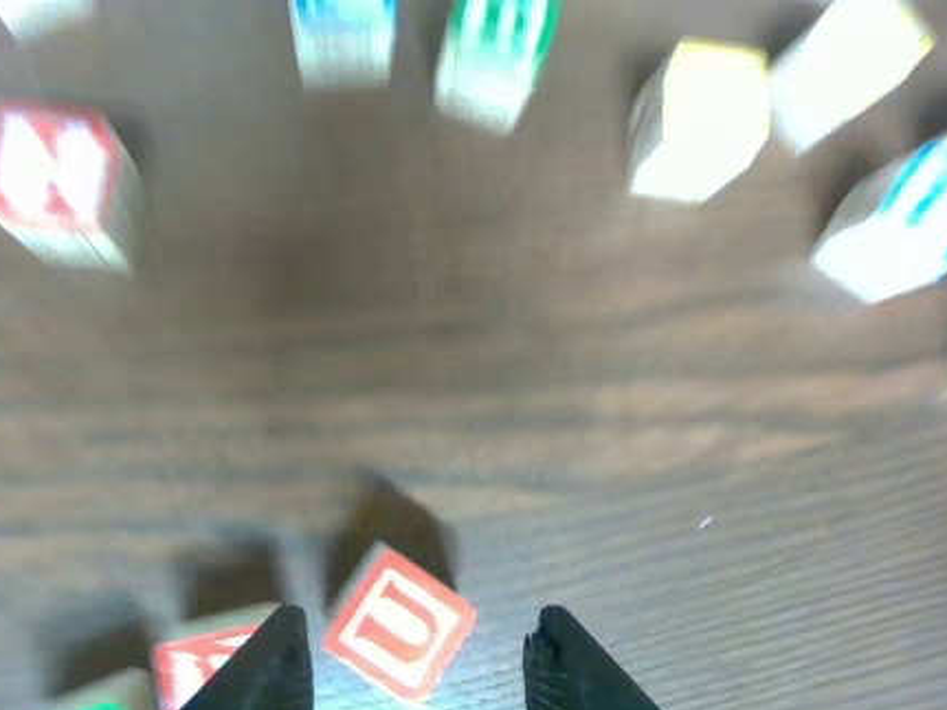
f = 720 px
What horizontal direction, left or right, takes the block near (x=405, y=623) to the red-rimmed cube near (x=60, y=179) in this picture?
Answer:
left
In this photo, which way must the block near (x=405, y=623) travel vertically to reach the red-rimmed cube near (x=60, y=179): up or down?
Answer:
up
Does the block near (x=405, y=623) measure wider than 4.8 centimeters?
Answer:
No
